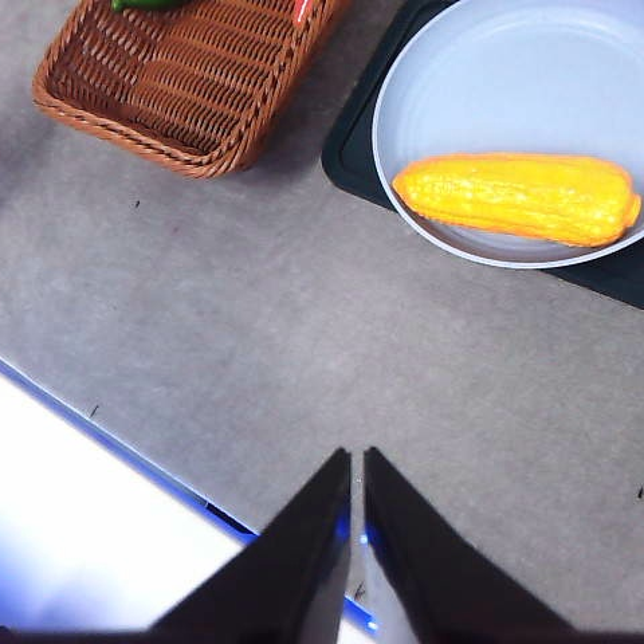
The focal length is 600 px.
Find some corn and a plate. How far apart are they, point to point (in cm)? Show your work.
Corn: at (568, 200), depth ≈ 32.0 cm
Plate: at (616, 81), depth ≈ 37.8 cm
Difference in the image plane ≈ 9.9 cm
Depth difference = 37.8 - 32.0 = 5.8 cm
Total distance = √(difference in the image plane² + depth difference²) = √(9.9² + 5.8²) = 11.5 cm
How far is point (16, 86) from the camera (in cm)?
54.1
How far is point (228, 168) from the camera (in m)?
0.380
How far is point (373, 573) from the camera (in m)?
0.101
